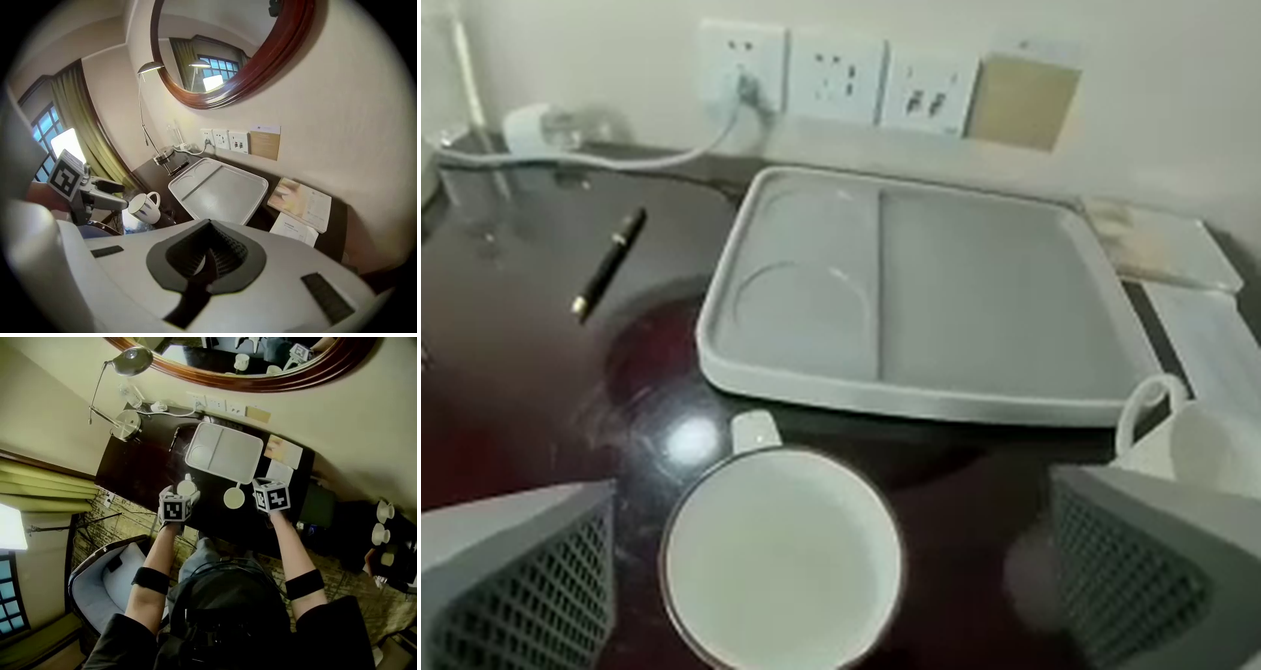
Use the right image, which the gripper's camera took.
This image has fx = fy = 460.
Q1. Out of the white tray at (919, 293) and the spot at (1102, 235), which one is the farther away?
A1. Depth comparison of the white tray at (919, 293) and the spot at (1102, 235): the farther is the spot at (1102, 235).

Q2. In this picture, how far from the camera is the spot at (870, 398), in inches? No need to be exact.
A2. From where the picture was taken, the spot at (870, 398) is about 11 inches away.

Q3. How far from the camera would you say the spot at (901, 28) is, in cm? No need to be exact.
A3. In this image, the depth of the spot at (901, 28) is roughly 37 centimetres.

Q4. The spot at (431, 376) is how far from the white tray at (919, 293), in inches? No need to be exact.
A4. The white tray at (919, 293) and the spot at (431, 376) sit about 14 inches from each other.

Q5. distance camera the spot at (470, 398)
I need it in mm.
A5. Looking through the camera, the spot at (470, 398) is about 249 millimetres away.

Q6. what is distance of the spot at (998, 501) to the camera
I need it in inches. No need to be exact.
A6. From where the picture was taken, the spot at (998, 501) is about 10 inches away.

